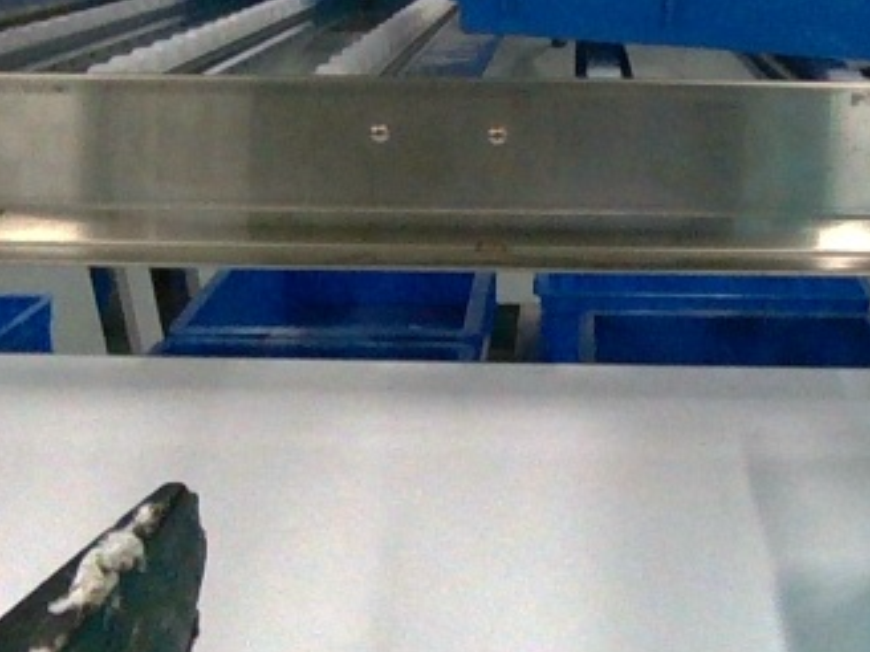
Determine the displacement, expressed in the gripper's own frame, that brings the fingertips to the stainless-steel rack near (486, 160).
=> It's 42 mm left, 148 mm down and 407 mm forward in the gripper's frame.
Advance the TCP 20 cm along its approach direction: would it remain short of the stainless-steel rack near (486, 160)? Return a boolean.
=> True
